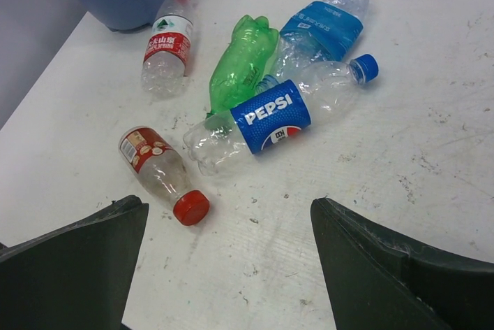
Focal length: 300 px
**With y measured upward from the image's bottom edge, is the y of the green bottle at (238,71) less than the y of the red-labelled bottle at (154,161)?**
no

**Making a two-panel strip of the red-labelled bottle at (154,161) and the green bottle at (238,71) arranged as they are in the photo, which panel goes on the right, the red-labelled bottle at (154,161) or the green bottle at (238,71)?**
the green bottle

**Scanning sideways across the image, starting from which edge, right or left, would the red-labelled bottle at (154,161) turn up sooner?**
left

